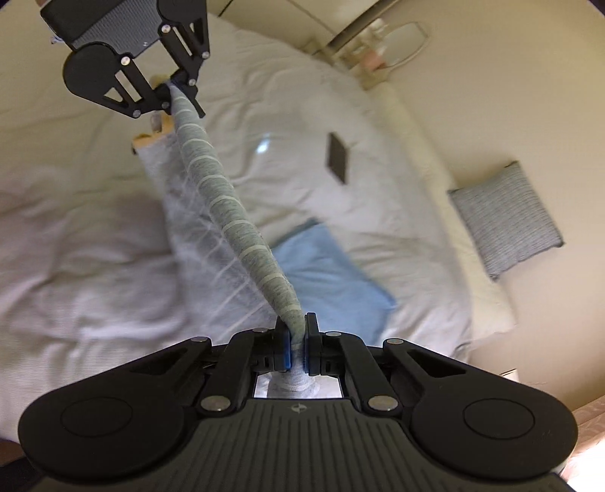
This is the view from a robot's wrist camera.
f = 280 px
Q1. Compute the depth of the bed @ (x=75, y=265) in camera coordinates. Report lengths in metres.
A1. Looks like 0.266 m.

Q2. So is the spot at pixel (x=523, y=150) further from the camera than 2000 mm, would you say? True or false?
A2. false

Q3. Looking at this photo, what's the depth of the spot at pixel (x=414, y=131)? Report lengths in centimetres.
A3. Approximately 124.5 cm.

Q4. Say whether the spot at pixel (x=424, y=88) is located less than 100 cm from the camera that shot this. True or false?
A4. false

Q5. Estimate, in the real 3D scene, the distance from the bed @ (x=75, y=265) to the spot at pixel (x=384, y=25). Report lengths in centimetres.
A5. 235.5 cm

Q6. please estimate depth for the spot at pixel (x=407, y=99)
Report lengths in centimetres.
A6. Looks like 142.2 cm.

